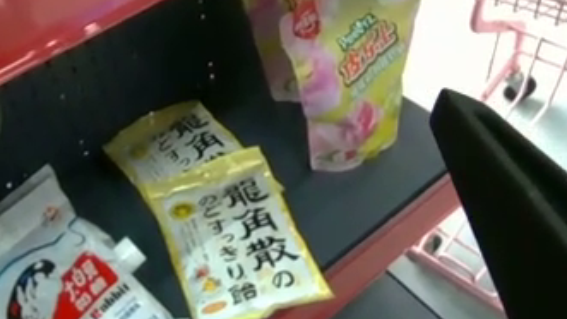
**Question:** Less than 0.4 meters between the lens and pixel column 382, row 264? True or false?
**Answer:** False.

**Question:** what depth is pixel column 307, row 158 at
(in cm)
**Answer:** Approximately 65.7 centimeters.

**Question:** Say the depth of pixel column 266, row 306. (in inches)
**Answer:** Approximately 20.4 inches.

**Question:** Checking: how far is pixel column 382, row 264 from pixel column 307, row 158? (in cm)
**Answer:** Approximately 13.8 centimeters.

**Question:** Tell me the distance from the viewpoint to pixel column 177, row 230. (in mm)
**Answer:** Approximately 567 millimeters.

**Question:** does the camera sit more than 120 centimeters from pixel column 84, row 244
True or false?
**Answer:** False.

